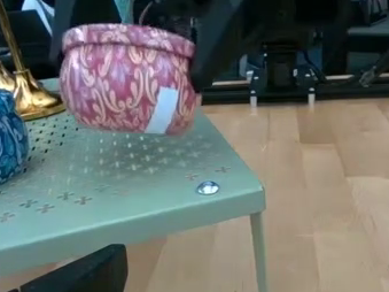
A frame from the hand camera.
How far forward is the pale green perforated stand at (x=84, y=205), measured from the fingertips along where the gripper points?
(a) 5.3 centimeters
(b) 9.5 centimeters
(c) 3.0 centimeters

(a) 5.3 centimeters

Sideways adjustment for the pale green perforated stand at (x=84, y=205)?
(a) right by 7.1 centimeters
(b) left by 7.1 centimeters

(b) left by 7.1 centimeters

